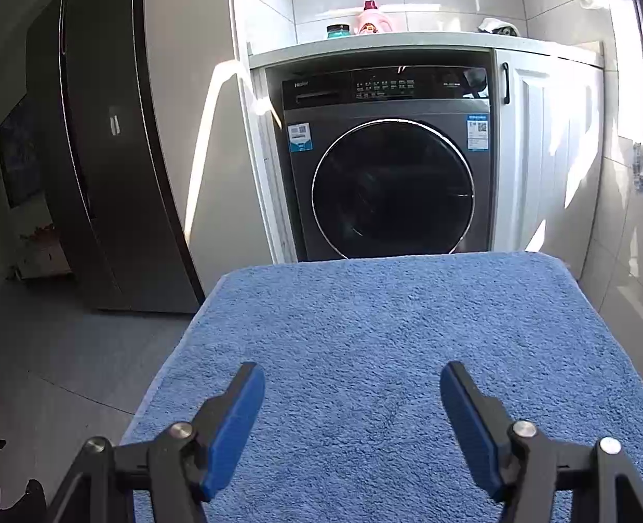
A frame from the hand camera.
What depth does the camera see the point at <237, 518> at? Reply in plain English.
The scene depth at the point at <237, 518> is 191 mm.
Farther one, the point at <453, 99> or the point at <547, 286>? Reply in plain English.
Depth comparison of the point at <453, 99> and the point at <547, 286>: the farther is the point at <453, 99>.
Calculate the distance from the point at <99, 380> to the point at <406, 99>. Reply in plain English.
Going straight from the point at <99, 380> to the point at <406, 99> covers 1568 mm.
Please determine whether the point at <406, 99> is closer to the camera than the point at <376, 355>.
no
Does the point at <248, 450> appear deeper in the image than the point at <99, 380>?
no
